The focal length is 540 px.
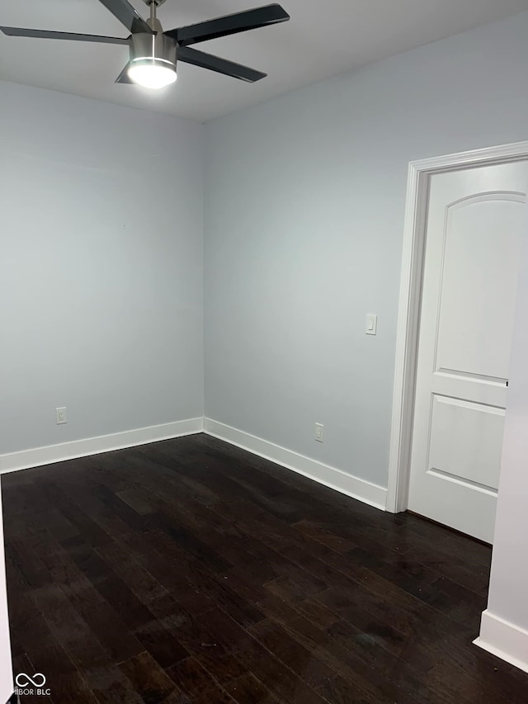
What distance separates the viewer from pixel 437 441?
3.07 metres

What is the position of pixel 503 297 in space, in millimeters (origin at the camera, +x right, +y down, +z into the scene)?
(1201, -273, 2689)

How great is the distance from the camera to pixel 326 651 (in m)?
2.08

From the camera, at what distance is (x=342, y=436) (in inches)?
140

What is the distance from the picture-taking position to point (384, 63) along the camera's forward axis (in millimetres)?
3021

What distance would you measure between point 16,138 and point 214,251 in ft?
5.44

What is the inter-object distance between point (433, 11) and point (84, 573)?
3.07 m

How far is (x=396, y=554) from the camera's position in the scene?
9.14 ft

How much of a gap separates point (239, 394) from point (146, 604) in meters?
2.23

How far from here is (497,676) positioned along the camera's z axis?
1.97 m

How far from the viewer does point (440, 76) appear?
9.07 ft

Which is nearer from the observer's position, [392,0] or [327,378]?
[392,0]

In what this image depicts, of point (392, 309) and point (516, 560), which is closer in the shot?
point (516, 560)

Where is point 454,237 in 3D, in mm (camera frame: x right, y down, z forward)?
(1023, -614, 2875)

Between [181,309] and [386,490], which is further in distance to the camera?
[181,309]

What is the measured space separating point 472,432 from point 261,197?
88.6 inches

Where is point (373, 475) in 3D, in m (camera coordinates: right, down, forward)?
(0.69, 0.78, 3.36)

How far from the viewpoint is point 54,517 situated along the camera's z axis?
3.14 m

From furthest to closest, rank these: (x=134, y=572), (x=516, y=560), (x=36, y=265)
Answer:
1. (x=36, y=265)
2. (x=134, y=572)
3. (x=516, y=560)

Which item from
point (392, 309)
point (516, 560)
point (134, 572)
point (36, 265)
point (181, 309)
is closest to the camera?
point (516, 560)

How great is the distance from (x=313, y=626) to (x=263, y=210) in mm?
2828

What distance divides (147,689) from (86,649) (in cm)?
33

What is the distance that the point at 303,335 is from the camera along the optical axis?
12.4ft
